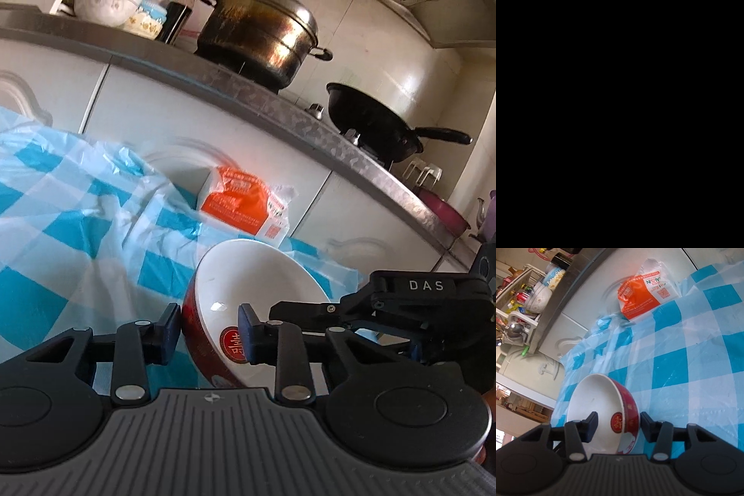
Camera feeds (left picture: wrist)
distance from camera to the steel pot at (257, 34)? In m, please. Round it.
0.41 meters.

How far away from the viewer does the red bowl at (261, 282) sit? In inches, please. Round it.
8 inches.

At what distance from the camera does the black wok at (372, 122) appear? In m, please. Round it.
0.54 meters.

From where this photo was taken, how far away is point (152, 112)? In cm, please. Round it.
34 centimeters.

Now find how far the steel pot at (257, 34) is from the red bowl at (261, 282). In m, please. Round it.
0.47 meters.

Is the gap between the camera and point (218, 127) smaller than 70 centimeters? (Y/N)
Y.

